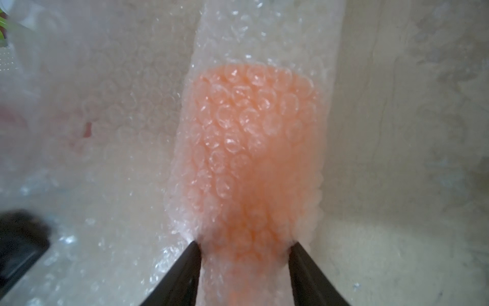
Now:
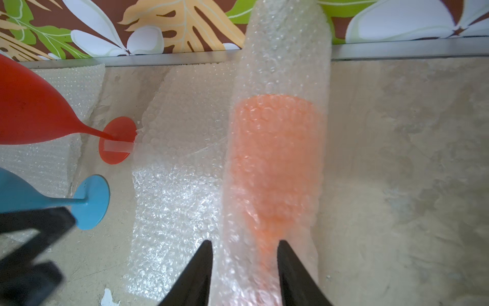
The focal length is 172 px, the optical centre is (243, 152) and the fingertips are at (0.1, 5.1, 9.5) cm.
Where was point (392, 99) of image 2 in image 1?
[431, 36]
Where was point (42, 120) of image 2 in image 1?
out of view
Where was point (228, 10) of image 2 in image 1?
out of view
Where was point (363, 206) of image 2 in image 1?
[399, 187]
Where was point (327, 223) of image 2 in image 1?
[351, 214]
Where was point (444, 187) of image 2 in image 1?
out of view
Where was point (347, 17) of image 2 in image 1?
out of view
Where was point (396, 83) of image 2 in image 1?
[437, 13]
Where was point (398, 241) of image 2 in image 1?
[451, 230]
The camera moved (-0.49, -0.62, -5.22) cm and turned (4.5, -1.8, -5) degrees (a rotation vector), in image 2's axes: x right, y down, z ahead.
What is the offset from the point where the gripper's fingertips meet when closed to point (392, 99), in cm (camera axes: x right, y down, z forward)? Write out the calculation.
Match in image 1: (431, 36)
Lens distortion: small
Without the rotation = (431, 36) rotated by (-4.5, 1.8, 5) degrees = (443, 68)
Disparity in x = 443 − 392 = 51 px
Pixels from centre = 443 − 243 = 200 px
Depth = (focal length × move right − pixels from centre × move ahead) / disparity = (172 × (-0.49) − 200 × (-5.22)) / 51 = (-84.28 − (-1044)) / 51 = 959.72 / 51 = 18.8 cm
Right of the camera ≈ 16.3 cm
Down from the camera ≈ -5.4 cm
Offset = (right, down, depth) − fingertips = (16.3, -5.4, 18.8) − (0.1, 5.1, 9.5) = (16.2, -10.5, 9.3) cm
Between the fingers? no
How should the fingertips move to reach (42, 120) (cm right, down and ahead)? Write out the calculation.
Match in image 1: out of view, so can't triangulate
Estimated depth ≈ 17.3 cm
Right of the camera ≈ -20.3 cm
Down from the camera ≈ -3.0 cm
Offset = (right, down, depth) − fingertips = (-20.3, -3.0, 17.3) − (0.1, 5.1, 9.5) = (-20.4, -8.1, 7.8) cm
Between the fingers? no
